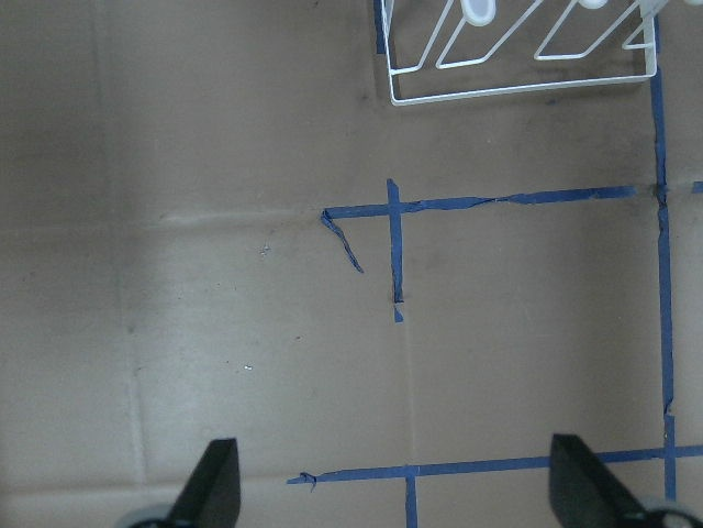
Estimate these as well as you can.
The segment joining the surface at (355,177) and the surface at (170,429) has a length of 285 millimeters.
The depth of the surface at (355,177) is 455 millimeters.
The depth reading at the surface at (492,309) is 461 millimeters.
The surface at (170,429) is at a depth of 469 millimeters.
